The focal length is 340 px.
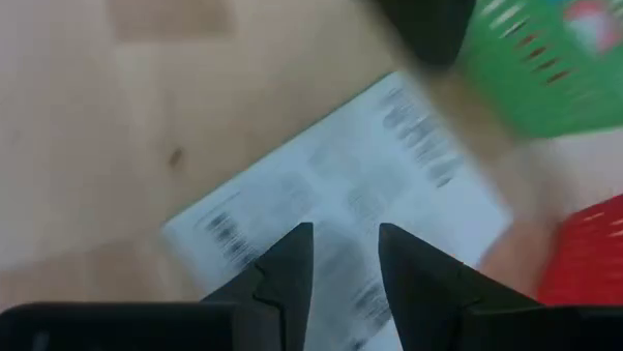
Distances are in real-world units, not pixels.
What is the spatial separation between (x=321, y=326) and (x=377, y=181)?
0.064 metres

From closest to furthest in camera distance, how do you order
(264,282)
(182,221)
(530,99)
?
1. (264,282)
2. (182,221)
3. (530,99)

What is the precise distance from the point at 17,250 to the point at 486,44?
0.202m

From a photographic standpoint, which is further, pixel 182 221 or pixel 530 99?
pixel 530 99

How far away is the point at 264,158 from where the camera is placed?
0.136 m

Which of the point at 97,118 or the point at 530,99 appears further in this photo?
the point at 530,99

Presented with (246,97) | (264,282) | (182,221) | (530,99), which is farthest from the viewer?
(530,99)

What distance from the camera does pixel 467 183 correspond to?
0.166 metres

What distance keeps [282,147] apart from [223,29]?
0.059 meters

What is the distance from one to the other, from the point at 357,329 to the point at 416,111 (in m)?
0.105

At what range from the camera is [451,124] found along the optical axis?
0.570 ft

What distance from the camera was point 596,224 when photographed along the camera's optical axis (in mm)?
158

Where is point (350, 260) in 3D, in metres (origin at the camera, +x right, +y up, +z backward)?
(0.016, -0.034, -0.135)

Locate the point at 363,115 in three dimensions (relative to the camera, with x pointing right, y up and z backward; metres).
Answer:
(0.024, 0.028, -0.156)

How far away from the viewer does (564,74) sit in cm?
14.1

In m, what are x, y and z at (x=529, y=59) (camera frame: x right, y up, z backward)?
(0.098, 0.052, -0.148)

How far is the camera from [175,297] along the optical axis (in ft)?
0.373

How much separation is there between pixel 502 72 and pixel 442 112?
0.109 ft

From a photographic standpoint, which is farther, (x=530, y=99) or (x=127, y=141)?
(x=530, y=99)

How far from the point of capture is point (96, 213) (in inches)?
4.45

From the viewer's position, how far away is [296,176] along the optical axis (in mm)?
138

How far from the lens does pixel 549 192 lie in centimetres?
18.5

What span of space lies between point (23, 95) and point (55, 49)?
2.1 cm
